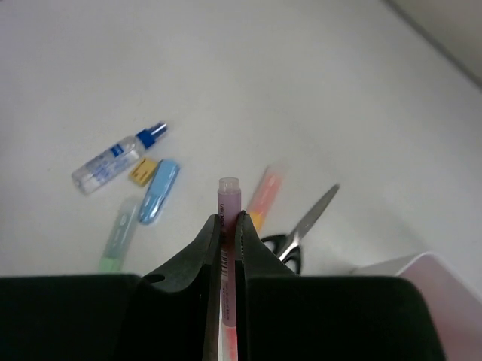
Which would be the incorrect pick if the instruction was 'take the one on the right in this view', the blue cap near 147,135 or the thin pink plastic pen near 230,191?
The blue cap
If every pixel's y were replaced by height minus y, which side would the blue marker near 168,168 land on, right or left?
Left
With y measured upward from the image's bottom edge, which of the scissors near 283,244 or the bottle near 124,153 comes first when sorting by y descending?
The bottle
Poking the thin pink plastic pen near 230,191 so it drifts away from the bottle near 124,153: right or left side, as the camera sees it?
Left
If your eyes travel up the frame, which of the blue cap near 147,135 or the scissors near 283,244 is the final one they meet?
The blue cap
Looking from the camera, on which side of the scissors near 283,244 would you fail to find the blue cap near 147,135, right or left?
Right
